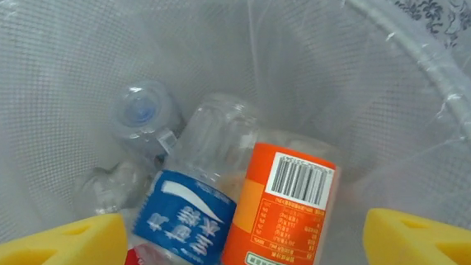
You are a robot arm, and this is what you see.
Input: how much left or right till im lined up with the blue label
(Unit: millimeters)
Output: Estimate: 37 millimetres to the left.
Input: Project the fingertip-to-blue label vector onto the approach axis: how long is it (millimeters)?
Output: The blue label is 91 millimetres ahead.
